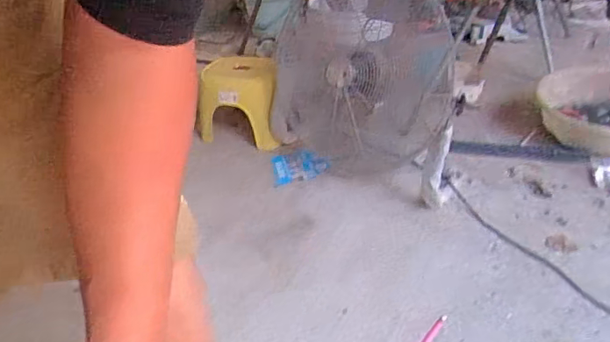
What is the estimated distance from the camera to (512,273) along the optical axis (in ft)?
3.701

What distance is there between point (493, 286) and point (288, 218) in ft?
1.813

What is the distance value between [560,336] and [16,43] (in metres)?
0.977

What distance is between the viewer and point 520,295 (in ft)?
3.492

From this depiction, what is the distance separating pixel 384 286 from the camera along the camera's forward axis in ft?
3.704

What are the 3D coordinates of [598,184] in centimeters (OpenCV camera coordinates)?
(80.3, 3.7, 137.7)

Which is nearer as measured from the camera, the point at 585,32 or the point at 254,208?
the point at 254,208

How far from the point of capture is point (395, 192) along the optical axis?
53.21 inches

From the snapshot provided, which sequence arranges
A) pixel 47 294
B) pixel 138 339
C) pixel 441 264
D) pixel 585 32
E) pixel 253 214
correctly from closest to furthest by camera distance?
1. pixel 138 339
2. pixel 47 294
3. pixel 441 264
4. pixel 253 214
5. pixel 585 32

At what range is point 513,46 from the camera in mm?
2280

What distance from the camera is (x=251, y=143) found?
1621 millimetres

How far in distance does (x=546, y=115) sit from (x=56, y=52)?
1.533 metres

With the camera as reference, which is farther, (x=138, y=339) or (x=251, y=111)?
(x=251, y=111)

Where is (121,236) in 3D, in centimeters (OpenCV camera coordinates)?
(-12.8, 4.5, 34.5)

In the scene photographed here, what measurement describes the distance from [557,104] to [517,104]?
0.126m

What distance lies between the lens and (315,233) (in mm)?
1326

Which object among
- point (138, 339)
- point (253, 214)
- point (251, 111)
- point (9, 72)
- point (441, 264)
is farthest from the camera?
point (251, 111)

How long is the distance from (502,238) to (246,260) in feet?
2.106

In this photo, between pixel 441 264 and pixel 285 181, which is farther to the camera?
pixel 285 181

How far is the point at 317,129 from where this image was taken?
1600 mm

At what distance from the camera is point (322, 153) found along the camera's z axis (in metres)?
1.538

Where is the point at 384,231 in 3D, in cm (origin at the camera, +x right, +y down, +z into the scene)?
(20.1, 15.4, 126.2)

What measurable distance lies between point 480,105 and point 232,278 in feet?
3.943
